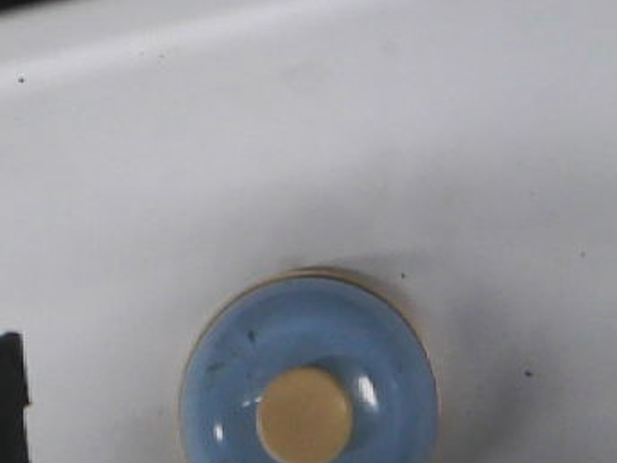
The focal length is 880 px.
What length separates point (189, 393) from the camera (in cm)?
19.0

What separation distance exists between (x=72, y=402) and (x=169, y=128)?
0.071 m

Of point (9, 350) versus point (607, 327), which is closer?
point (9, 350)

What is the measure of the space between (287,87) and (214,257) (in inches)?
1.87

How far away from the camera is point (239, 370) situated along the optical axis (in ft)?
0.613

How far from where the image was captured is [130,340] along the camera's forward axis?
0.219 m

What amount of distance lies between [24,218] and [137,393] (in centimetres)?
5.2

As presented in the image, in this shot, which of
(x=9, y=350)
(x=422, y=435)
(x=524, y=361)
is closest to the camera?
(x=9, y=350)

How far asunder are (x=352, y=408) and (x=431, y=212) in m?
0.063

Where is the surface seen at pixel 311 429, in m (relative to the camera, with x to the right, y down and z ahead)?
(0.001, 0.039, 0.177)

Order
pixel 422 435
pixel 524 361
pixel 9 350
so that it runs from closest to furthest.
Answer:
pixel 9 350
pixel 422 435
pixel 524 361

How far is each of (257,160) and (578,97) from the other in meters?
0.084

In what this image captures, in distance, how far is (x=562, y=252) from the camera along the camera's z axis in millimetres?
220

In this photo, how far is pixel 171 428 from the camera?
21.7 cm

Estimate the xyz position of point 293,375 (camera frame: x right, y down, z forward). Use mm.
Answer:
(-3, 29, 180)

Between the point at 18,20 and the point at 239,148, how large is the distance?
6.6 cm

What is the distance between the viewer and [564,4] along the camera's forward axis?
227mm

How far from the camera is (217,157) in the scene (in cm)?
22.4

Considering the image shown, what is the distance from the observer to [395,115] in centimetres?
22.4

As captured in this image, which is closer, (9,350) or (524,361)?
(9,350)

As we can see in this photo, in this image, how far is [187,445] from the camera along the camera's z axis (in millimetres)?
187

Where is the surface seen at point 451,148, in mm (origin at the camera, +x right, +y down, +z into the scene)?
(36, -21, 223)
